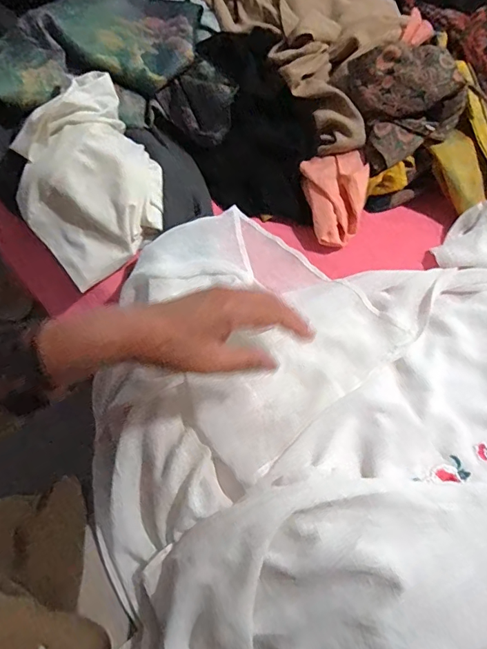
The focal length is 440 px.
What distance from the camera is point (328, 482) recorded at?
40.1 cm

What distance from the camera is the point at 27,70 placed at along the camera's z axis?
53.2 centimetres

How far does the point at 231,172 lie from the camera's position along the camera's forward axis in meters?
0.59

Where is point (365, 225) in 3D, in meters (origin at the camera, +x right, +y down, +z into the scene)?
(0.166, -0.135, 0.571)

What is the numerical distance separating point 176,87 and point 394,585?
63.8 centimetres

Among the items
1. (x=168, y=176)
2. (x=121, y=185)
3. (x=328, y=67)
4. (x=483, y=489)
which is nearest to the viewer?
(x=483, y=489)

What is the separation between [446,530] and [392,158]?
1.412 feet

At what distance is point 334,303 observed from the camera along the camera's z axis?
0.51 metres

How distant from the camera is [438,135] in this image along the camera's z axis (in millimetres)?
532

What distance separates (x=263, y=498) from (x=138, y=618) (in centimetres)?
18.4

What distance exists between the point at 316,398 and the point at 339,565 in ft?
0.48

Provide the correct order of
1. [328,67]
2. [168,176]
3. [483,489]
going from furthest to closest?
[328,67], [168,176], [483,489]

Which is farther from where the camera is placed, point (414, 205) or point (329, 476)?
point (414, 205)

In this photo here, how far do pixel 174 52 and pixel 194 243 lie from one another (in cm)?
30.0

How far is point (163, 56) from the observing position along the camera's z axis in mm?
607

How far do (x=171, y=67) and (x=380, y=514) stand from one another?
0.61m

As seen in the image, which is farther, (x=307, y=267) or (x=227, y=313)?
(x=307, y=267)

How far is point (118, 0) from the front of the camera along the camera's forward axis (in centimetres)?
63.2

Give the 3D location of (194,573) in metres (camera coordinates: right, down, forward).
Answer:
(-0.040, 0.218, 0.397)

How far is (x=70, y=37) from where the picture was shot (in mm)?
572

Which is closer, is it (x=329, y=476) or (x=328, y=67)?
(x=329, y=476)

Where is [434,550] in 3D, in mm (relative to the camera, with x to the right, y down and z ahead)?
(166, 196, 369)

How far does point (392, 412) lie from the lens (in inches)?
17.27
